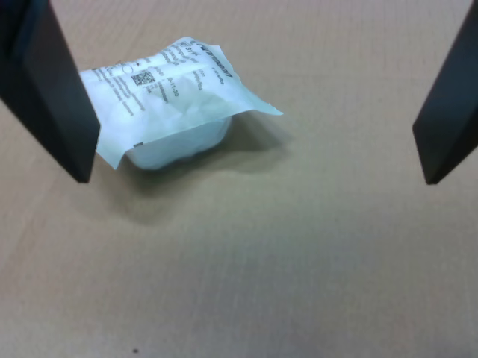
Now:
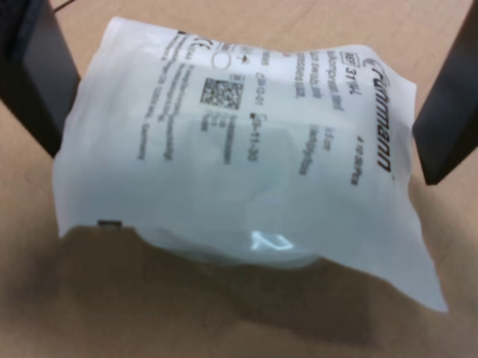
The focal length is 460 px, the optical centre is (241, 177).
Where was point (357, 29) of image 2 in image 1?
[186, 32]
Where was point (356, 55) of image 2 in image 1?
[185, 41]
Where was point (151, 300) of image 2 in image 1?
[129, 189]
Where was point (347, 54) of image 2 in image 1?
[181, 43]
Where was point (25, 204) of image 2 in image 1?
[36, 177]
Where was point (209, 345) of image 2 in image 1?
[166, 194]
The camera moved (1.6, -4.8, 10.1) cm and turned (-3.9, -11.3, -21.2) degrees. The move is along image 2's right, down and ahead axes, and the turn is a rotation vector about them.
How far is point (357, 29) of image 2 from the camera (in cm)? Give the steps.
In image 1: (186, 32)
Lens distortion: small
With the camera's turn undone = (186, 32) rotated by (3.9, 11.3, 21.2) degrees = (339, 3)
Parallax in y = 3 - 29 = -26 px
Pixels from centre = 3 - 177 = -174 px
Depth = (focal length * move down - pixels from centre * move ahead) / parallax = (460 * (-4.8) - (-174) * 10.1) / (-26) = (-2208 - (-1757.4)) / (-26) = -450.6 / (-26) = 17.3 cm
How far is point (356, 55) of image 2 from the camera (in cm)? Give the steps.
In image 1: (185, 41)
Lens distortion: small
With the camera's turn undone = (185, 41) rotated by (3.9, 11.3, 21.2) degrees = (334, 11)
Parallax in y = 11 - 55 = -44 px
Pixels from centre = 11 - 177 = -166 px
Depth = (focal length * move down - pixels from centre * move ahead) / parallax = (460 * (-4.8) - (-166) * 10.1) / (-44) = (-2208 - (-1676.6)) / (-44) = -531.4 / (-44) = 12.1 cm
